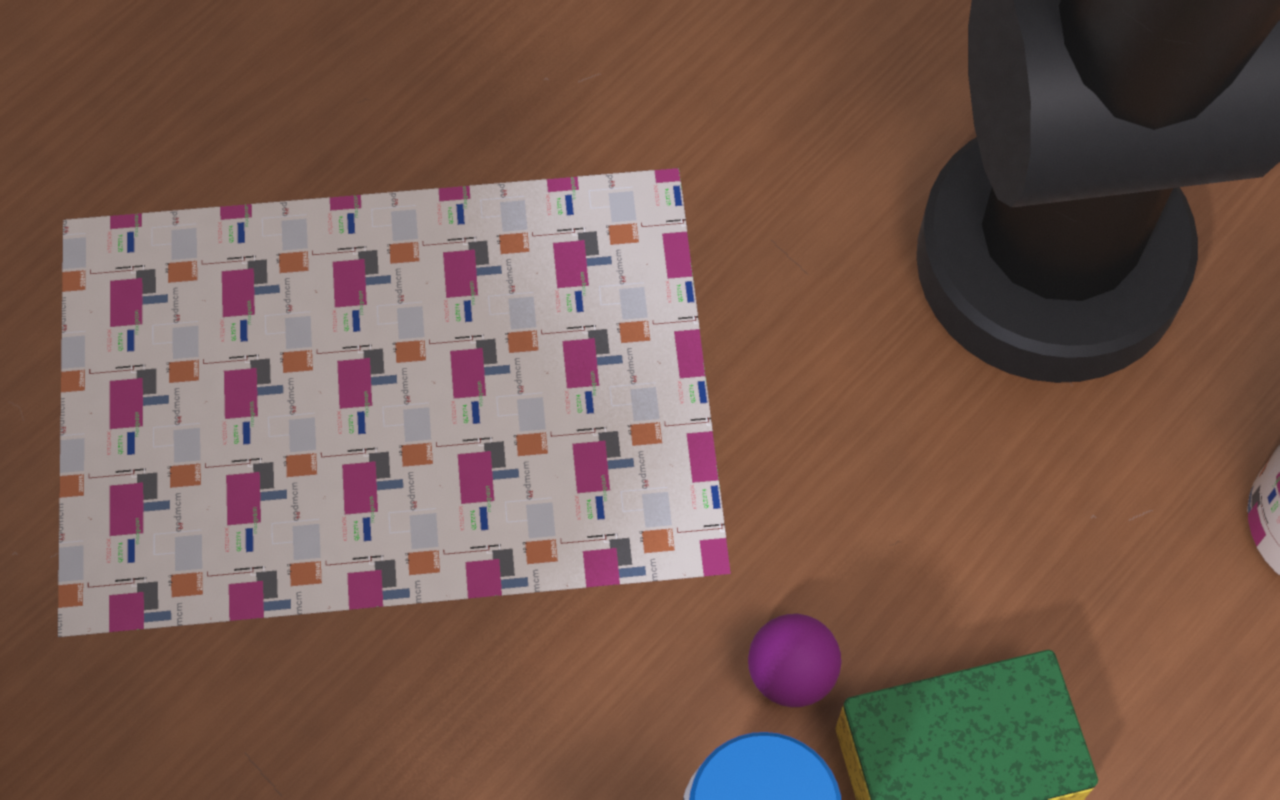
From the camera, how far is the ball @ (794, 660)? 87.8cm
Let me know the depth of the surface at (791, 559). 93.8cm
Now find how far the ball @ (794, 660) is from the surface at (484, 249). 25.9cm
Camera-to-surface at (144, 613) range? 92.5cm
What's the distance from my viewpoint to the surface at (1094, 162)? 82.0cm
